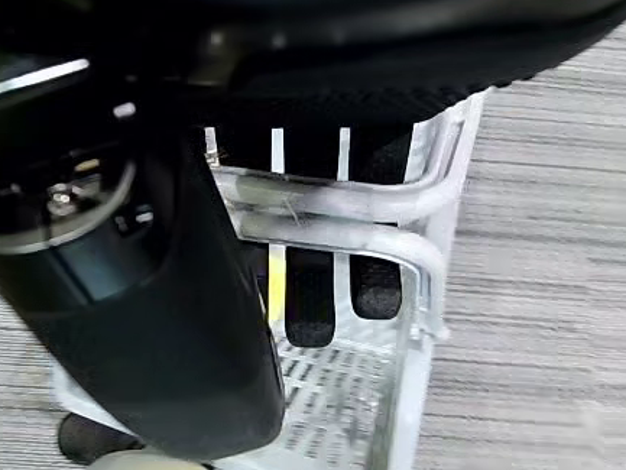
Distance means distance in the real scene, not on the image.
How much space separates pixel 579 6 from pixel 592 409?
2.097 feet

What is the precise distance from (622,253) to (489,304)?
0.195 metres

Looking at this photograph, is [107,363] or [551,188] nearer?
[107,363]

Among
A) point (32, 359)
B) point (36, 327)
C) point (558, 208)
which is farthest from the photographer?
point (558, 208)

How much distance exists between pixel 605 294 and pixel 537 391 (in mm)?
158

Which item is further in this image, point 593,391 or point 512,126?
point 512,126

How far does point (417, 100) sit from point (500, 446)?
0.581 metres

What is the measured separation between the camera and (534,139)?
0.640 m

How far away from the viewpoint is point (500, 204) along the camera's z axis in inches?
24.00

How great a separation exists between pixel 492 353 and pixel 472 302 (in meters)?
0.066

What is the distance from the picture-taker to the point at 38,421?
0.482m

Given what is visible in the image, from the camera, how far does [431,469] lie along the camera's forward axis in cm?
51.6

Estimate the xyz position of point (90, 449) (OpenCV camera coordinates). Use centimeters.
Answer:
(-24.4, 23.5, 45.2)

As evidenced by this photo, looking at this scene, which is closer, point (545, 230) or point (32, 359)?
point (32, 359)

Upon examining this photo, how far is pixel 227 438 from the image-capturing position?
8.0 cm

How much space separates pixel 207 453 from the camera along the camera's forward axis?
0.272 feet

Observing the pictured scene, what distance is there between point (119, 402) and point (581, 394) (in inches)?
25.00

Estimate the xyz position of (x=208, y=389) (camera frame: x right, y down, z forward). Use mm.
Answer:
(-17, 26, 71)

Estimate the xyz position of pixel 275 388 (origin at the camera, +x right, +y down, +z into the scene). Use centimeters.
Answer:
(-0.8, 3.2, 9.0)

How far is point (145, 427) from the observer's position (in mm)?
70

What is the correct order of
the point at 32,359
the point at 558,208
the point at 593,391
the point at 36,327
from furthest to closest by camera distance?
1. the point at 558,208
2. the point at 593,391
3. the point at 32,359
4. the point at 36,327

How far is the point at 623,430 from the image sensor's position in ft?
1.809

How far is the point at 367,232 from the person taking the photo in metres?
0.109
